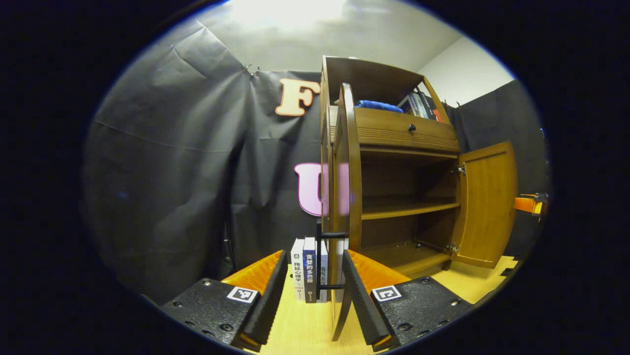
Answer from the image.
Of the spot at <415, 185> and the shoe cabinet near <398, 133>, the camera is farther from the spot at <415, 185>.
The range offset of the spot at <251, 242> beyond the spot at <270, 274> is 21in.
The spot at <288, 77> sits 31in from the camera.
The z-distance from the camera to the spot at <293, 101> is 30in.
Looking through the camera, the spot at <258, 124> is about 29in away.
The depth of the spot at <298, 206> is 30in.
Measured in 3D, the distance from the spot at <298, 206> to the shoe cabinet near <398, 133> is 23in.
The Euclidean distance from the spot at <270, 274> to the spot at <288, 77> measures 42in.
